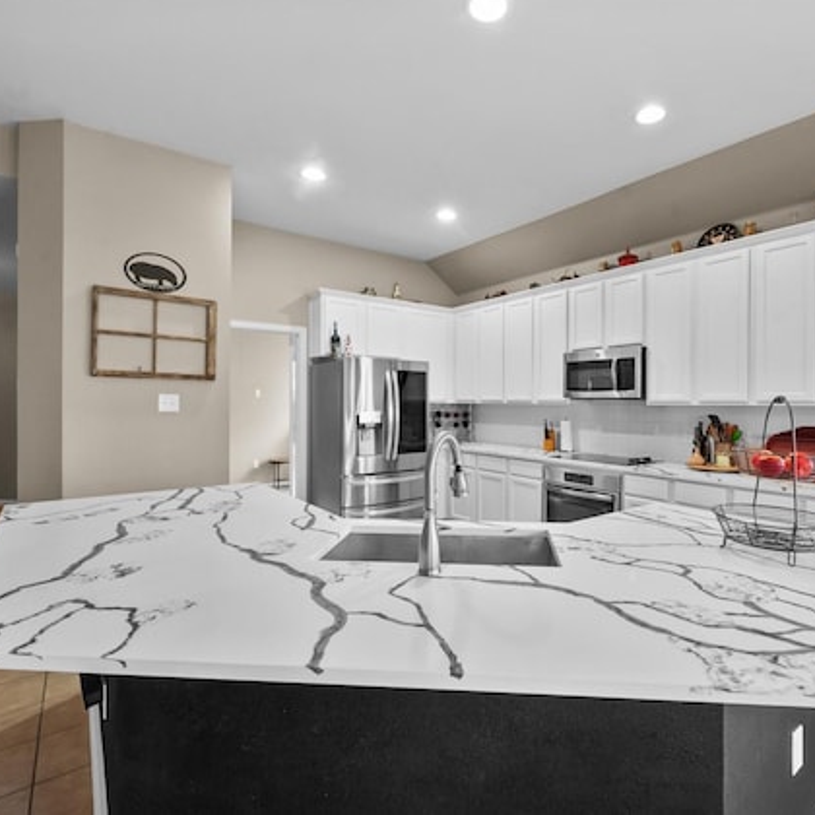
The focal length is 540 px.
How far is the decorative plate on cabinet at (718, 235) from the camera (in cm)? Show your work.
Endpoints: (696, 243), (741, 232)
Actual size ≈ 31.7 cm
Apparent size = √((741 - 696)² + (243 - 232)²) = 46 px
Depth = focal length × actual size / apparent size = 540 × 31.7 / 46 = 372.1 cm
